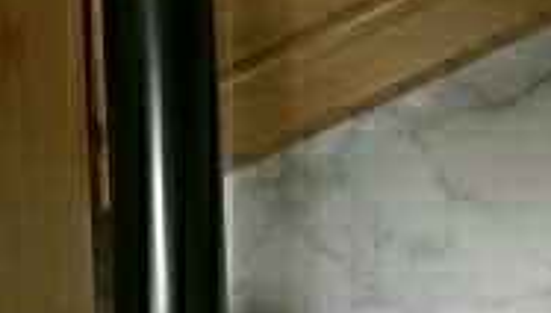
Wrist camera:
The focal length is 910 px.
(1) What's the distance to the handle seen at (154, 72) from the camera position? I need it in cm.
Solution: 18.2 centimetres
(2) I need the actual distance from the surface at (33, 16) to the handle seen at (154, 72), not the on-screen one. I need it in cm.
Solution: 6.7 centimetres
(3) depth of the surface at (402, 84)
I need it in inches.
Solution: 9.7 inches
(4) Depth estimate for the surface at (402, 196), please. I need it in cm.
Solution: 25.4 centimetres
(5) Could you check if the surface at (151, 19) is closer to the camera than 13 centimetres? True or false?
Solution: False
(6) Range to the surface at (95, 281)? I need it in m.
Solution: 0.254 metres
